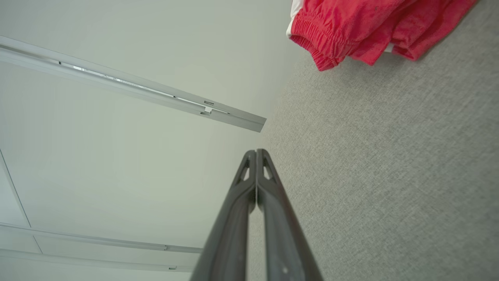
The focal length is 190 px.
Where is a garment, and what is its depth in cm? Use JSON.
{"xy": [362, 27], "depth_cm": 13.6}
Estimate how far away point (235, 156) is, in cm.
87.9
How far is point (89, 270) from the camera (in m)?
1.10
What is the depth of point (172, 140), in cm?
80.4
